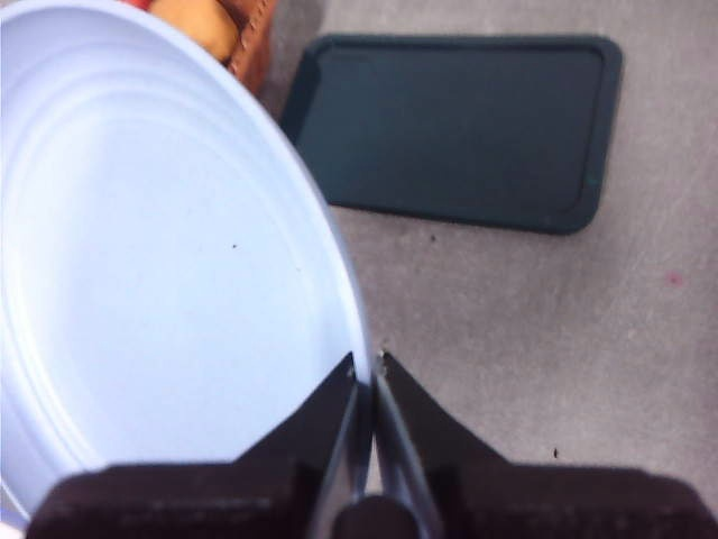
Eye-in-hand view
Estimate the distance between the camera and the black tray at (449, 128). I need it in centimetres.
40.8cm
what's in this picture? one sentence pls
A gripper is holding a pale bluish-white plate by its rim above a grey surface with a dark rectangular tray on it.
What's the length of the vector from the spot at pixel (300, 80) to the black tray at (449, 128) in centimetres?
15.5cm
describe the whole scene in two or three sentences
A pale plate fills the left side of the view, with its rim between the two dark gripper fingers at the bottom. A dark rectangular tray lies on the grey surface at the upper right. Part of a brown basket-like container with yellow-orange and red items shows at the top left.
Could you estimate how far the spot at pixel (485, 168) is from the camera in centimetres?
38.7cm
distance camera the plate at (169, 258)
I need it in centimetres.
16.9cm
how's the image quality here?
Soft and slightly blurry, brightly lit
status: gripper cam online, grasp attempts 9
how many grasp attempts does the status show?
9 attempts
